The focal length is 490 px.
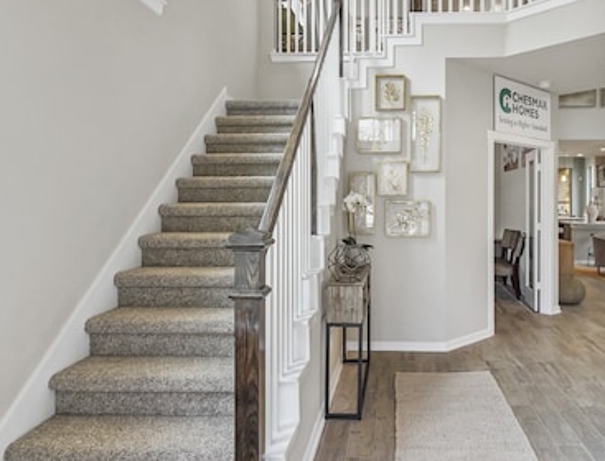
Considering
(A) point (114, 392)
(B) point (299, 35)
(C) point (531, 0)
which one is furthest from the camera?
(B) point (299, 35)

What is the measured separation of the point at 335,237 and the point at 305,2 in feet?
9.65

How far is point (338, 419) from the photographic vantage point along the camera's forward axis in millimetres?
3159

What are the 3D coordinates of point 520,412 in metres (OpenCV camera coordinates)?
(1.42, 1.18, 3.07)

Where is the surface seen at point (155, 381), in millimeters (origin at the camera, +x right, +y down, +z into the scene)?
(-603, 642, 2334)

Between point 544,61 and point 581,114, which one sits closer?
point 544,61

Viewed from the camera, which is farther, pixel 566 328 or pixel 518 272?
pixel 518 272

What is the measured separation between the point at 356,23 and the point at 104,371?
3.59 meters

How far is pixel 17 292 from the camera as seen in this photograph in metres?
2.27

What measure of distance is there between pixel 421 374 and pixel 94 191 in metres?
2.63

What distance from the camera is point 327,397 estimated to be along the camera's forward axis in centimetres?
325

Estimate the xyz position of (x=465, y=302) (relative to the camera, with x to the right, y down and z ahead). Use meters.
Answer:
(1.59, 0.69, 4.59)

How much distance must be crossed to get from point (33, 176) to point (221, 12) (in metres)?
2.63

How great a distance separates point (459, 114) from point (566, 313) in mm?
2889

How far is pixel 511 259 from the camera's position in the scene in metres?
6.69

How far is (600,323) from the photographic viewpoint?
502 cm

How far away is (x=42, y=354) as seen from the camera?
2427 mm

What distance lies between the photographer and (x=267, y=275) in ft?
6.40

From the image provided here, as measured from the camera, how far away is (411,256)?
444 centimetres

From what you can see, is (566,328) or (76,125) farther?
(566,328)

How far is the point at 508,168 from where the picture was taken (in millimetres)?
7106

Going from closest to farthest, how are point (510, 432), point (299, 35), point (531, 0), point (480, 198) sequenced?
point (510, 432), point (531, 0), point (480, 198), point (299, 35)

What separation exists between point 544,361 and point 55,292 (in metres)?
3.58
